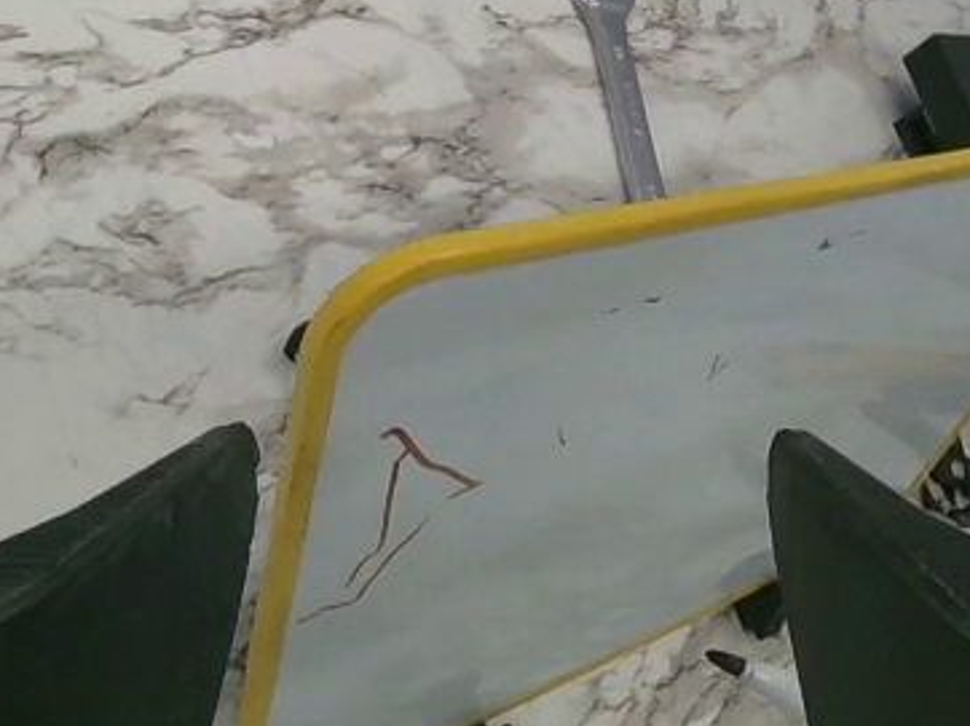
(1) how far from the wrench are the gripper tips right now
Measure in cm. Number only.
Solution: 42.3
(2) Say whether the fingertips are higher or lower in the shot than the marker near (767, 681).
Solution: Higher.
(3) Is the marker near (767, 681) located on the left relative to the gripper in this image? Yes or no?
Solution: No.
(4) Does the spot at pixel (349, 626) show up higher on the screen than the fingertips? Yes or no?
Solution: No.
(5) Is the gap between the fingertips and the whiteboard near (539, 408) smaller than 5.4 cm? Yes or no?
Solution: No.
